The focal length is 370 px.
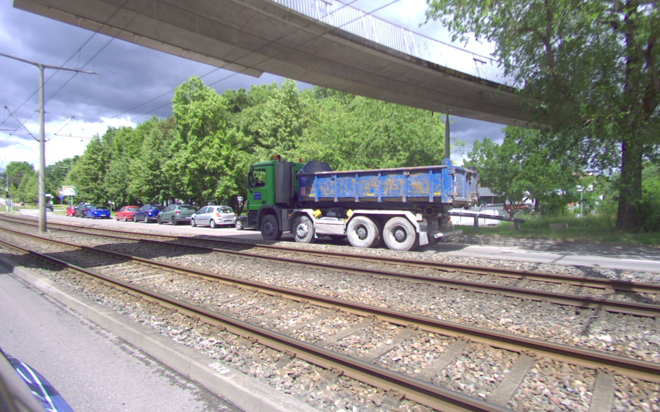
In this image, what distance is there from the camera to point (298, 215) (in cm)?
1345

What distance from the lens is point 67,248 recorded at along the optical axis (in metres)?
13.9

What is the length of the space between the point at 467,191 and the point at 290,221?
253 inches

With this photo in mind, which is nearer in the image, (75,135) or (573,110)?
(573,110)

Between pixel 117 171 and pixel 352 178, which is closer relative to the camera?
pixel 352 178

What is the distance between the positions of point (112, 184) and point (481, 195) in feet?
159

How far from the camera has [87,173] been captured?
173 feet

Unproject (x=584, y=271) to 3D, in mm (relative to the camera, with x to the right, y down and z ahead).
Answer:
(4756, 1190, 6875)

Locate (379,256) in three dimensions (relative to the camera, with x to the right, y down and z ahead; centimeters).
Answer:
(125, 123, 933)

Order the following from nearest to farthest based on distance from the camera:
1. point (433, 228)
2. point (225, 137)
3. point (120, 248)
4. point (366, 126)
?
1. point (433, 228)
2. point (120, 248)
3. point (366, 126)
4. point (225, 137)

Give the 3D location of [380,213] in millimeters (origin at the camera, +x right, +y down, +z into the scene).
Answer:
(1688, 239, 12246)

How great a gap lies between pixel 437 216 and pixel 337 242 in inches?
172

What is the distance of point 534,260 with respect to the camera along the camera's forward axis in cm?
912

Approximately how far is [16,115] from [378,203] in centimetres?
2288

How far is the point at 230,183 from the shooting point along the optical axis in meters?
30.4

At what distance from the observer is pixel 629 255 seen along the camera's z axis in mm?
10430

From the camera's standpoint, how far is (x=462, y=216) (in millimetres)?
11505

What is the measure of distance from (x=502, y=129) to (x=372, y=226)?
48.1 m

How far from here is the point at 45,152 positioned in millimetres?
23060

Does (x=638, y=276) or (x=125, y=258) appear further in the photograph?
(x=125, y=258)

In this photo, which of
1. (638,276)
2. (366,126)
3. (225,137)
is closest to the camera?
(638,276)

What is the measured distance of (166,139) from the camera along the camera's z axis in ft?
163

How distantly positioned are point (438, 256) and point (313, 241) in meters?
5.17
